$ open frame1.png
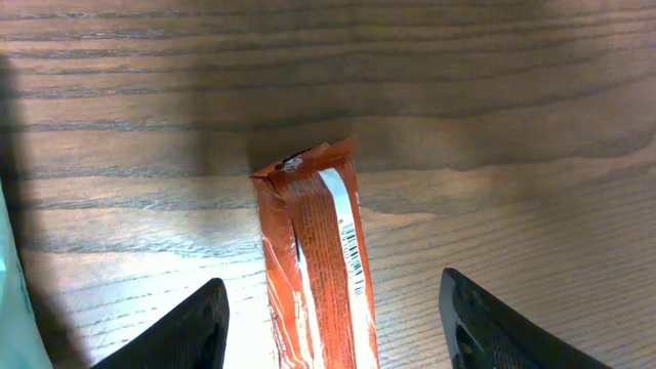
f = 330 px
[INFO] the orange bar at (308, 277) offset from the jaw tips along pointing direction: 25 mm
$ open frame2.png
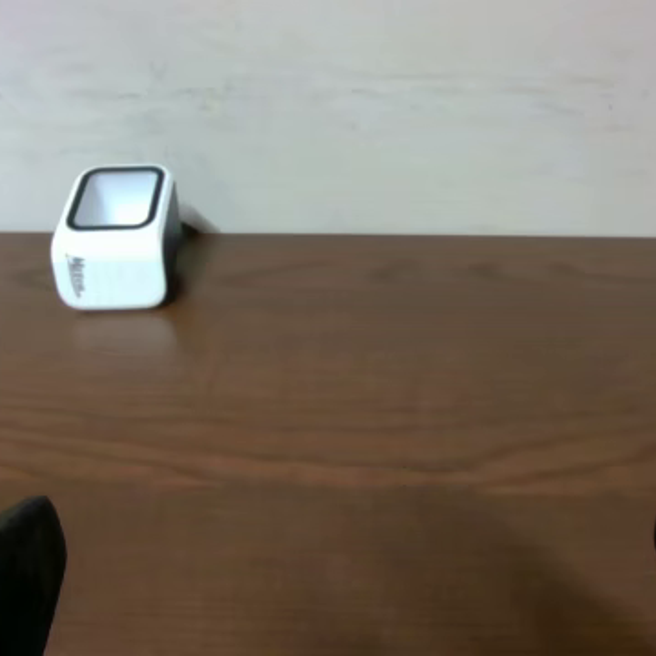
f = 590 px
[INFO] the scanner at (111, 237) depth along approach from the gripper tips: 367 mm
